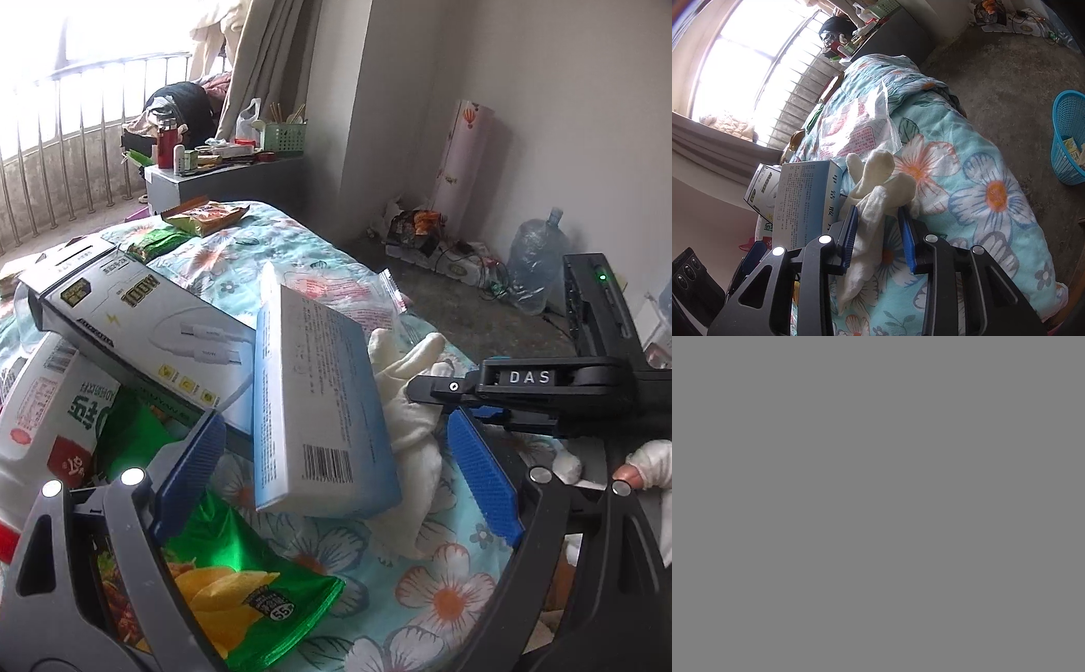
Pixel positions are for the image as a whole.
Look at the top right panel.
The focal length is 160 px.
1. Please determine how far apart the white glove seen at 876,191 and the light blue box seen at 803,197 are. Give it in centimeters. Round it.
The distance is about 8 cm.
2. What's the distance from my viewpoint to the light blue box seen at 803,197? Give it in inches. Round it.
The camera is 6 in from the light blue box seen at 803,197.
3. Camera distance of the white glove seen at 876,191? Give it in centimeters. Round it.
Estimated at 11 cm.
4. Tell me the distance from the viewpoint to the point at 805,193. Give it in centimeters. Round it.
15 cm, roughly.
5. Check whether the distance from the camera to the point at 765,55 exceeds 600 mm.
yes
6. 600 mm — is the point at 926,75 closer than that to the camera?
no
